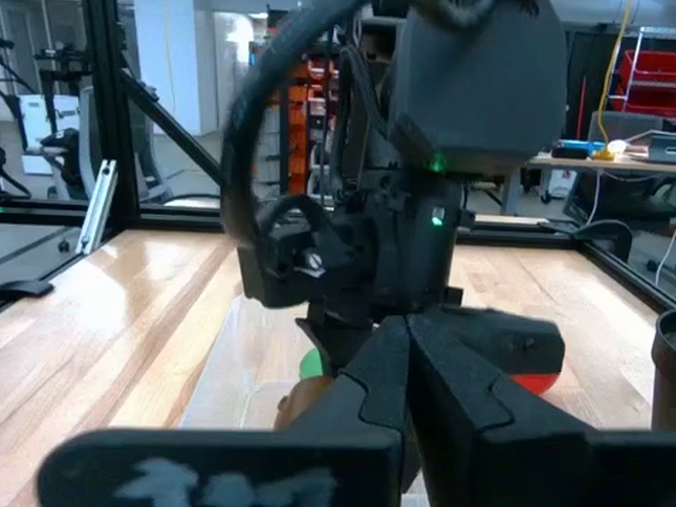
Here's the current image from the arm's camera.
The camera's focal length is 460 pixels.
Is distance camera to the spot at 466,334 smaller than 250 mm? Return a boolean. True
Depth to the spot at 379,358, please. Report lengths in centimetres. ~7.9 cm
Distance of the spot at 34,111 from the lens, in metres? ~3.588 m
